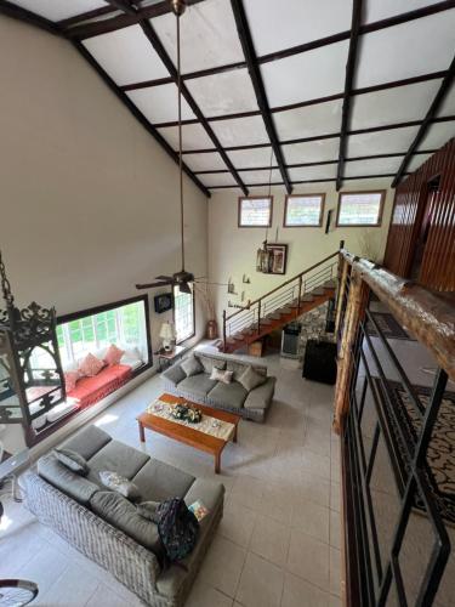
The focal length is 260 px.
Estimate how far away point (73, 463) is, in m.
2.91
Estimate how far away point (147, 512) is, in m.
2.52
